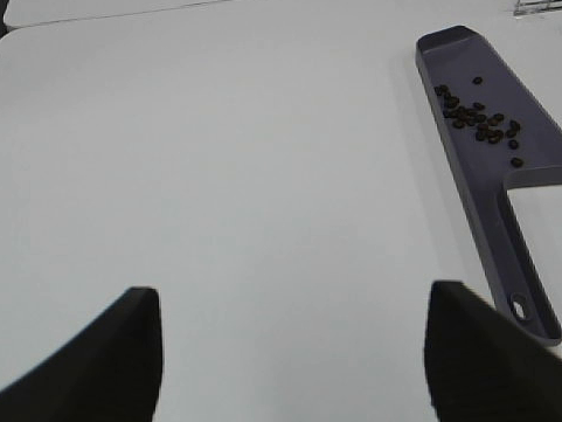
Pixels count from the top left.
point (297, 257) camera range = 409 millimetres
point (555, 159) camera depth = 433 millimetres
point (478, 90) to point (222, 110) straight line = 221 millimetres
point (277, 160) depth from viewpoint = 464 millimetres
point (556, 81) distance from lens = 492 millimetres
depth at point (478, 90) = 485 millimetres
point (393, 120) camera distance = 481 millimetres
